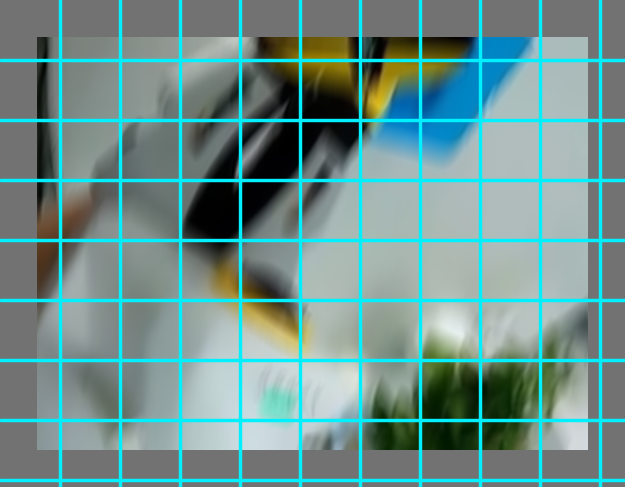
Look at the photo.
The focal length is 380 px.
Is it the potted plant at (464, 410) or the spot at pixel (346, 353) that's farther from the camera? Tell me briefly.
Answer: That's the spot at pixel (346, 353).
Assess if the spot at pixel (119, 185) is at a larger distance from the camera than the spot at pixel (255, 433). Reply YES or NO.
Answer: YES.
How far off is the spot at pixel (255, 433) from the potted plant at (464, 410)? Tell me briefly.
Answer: Estimated: 19.8 inches.
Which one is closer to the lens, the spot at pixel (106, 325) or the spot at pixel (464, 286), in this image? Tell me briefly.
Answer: The closer one is the spot at pixel (106, 325).
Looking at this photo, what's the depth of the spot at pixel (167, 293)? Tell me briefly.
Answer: I'd estimate 2.6 inches.
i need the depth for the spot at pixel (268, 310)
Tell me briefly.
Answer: Somewhere near 3.0 inches.
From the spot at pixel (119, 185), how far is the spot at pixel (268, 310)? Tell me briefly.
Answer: About 2.4 inches, straight-line.
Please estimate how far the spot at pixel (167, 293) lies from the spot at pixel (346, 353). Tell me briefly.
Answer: Straight line: 27.4 inches.
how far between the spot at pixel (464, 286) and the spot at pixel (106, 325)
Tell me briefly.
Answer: Close to 24.3 inches.
